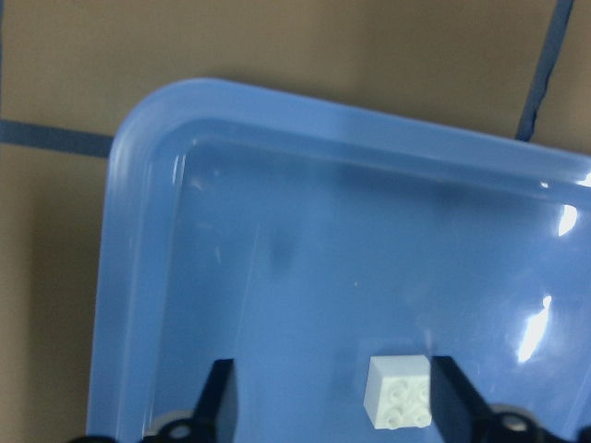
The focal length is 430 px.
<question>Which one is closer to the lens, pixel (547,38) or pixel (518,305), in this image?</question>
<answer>Pixel (547,38)</answer>
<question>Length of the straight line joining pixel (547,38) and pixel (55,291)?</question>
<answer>25.9 cm</answer>
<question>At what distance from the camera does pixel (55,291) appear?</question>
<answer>19.5 cm</answer>
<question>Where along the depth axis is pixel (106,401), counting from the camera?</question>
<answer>18.1 cm</answer>
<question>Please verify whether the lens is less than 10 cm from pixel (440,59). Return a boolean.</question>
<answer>False</answer>
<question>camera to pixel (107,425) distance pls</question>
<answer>18.5 cm</answer>
